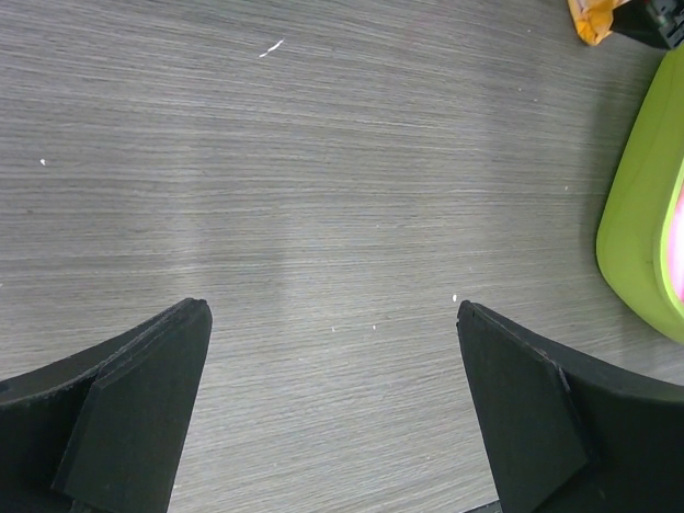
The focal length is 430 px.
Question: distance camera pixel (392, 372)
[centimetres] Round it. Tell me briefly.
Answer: From the lens, pixel (392, 372) is about 34 centimeters away.

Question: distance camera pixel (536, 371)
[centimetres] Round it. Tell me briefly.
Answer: From the lens, pixel (536, 371) is about 9 centimeters away.

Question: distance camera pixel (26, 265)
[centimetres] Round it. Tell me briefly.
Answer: From the lens, pixel (26, 265) is about 24 centimeters away.

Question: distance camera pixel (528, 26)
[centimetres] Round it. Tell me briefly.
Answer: From the lens, pixel (528, 26) is about 40 centimeters away.

